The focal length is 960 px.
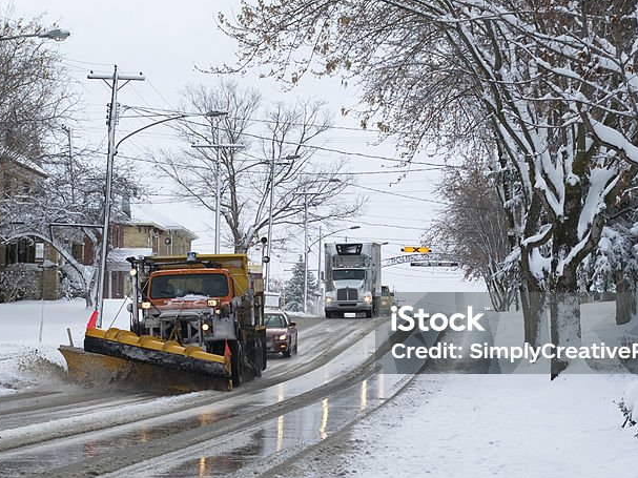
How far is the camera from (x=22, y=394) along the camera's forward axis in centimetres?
1825

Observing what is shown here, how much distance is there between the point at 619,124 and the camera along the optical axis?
1921 cm

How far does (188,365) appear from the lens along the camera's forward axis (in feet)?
62.7

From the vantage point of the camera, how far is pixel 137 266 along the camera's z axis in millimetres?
21482

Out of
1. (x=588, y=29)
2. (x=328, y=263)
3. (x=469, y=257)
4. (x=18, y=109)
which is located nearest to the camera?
(x=588, y=29)

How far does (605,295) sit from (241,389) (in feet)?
32.5

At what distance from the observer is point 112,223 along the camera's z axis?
178ft

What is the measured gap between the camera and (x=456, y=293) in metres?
41.7

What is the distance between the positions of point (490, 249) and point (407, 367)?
25.5m

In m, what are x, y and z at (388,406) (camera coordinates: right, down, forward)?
(1.23, 2.98, 17.19)

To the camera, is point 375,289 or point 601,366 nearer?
point 601,366

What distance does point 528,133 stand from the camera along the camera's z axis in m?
20.2

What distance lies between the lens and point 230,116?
58.8 m

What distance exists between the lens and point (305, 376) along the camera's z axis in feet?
80.7

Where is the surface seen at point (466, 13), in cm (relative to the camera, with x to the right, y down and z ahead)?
(266, -409, 1741)

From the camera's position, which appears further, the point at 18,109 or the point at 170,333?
the point at 18,109

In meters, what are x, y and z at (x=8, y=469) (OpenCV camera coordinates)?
(-3.09, 2.30, 9.41)

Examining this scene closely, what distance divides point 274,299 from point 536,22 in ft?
154

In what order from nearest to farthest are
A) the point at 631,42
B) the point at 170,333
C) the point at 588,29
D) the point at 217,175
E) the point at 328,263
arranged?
the point at 588,29 → the point at 631,42 → the point at 170,333 → the point at 217,175 → the point at 328,263

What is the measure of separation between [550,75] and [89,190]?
116 ft

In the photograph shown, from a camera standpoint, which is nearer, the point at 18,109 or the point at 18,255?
the point at 18,109

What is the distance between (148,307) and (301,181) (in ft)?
132

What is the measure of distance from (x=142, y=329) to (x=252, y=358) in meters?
3.30
